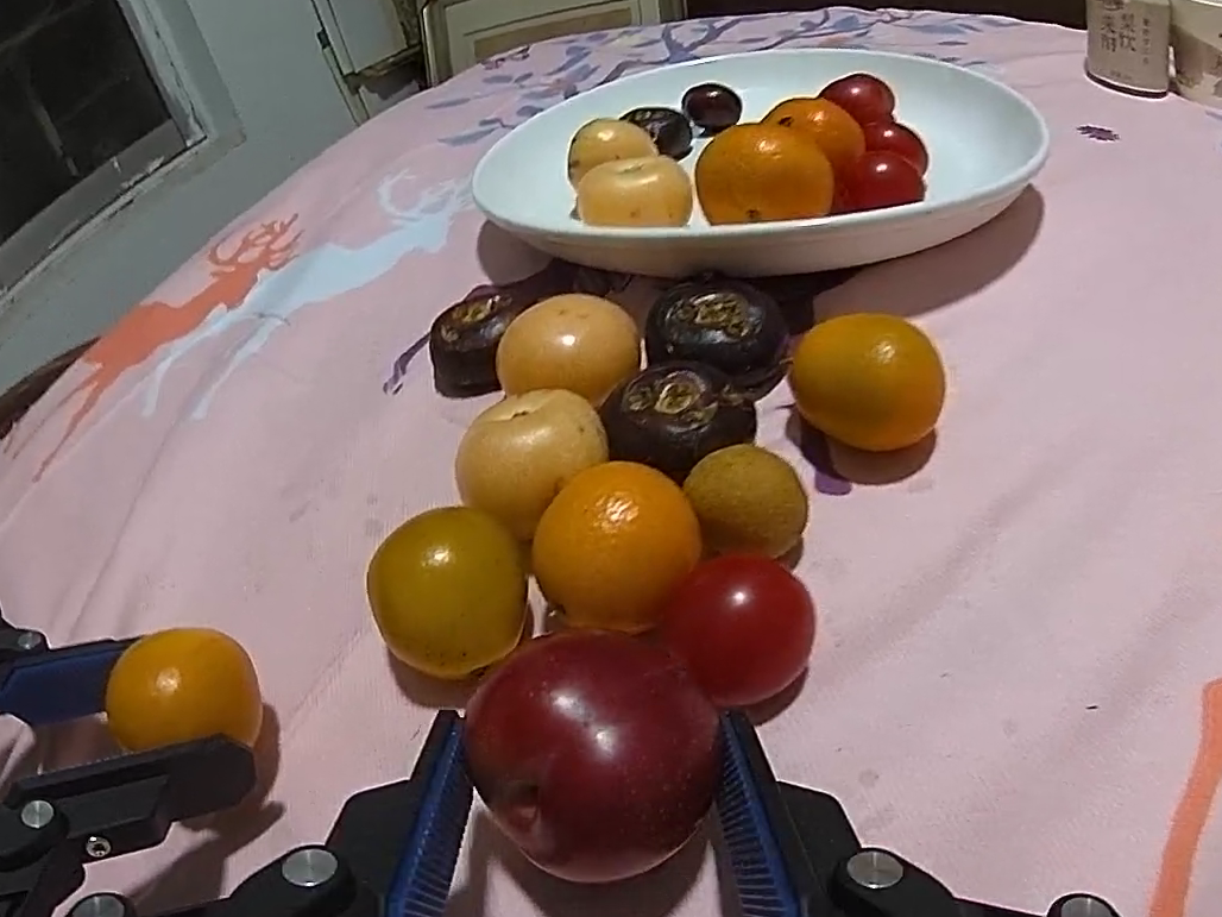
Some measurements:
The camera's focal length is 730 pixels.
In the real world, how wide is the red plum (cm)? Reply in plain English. Looks like 3.8 centimetres.
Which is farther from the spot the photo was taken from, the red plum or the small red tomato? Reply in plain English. I'd go with the small red tomato.
